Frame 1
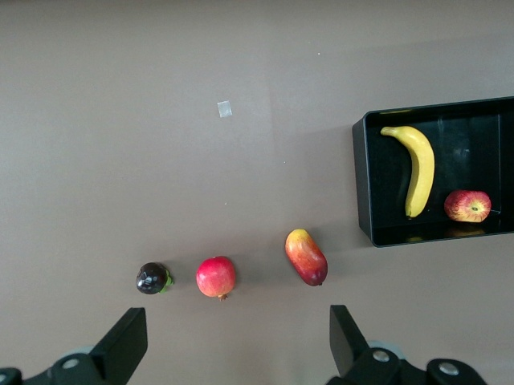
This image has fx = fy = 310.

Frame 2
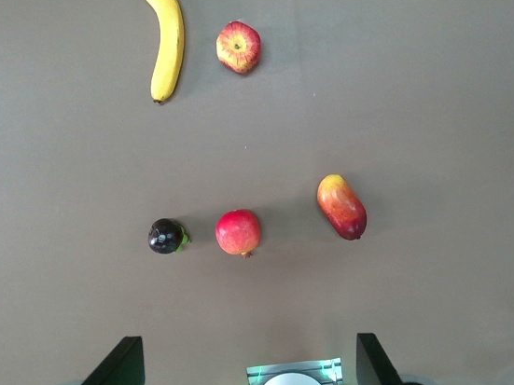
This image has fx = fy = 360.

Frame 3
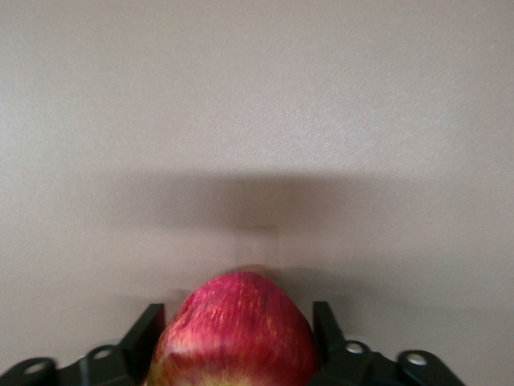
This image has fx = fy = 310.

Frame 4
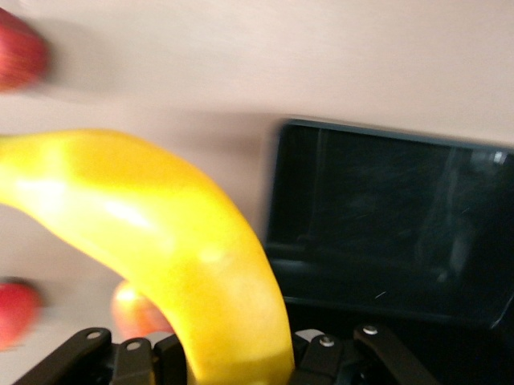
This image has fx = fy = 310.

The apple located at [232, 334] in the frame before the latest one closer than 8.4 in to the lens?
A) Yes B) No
A)
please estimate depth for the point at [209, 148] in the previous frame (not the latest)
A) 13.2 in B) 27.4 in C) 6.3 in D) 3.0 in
C)
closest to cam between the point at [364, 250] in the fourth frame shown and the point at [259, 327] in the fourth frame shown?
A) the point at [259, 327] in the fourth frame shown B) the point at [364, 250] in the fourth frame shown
A)
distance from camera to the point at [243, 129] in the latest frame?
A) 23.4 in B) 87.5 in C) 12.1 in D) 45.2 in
C)
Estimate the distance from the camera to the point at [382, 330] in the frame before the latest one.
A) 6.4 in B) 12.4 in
A)
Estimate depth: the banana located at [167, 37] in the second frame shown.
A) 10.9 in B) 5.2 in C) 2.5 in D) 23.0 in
D)
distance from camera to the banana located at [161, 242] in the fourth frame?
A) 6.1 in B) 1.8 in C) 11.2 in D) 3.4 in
D)
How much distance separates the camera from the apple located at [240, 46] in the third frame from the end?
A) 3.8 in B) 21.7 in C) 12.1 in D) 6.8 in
B)
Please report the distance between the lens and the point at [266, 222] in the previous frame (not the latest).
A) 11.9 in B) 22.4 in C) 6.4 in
C)
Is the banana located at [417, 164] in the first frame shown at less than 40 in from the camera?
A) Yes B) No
A)
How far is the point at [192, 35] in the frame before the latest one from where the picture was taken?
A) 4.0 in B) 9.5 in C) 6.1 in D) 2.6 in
C)
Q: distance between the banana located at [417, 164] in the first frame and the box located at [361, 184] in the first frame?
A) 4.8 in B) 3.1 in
A)
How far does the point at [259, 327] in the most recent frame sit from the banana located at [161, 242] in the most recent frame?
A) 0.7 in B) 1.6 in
B)
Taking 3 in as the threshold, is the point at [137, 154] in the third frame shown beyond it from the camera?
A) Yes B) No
A)
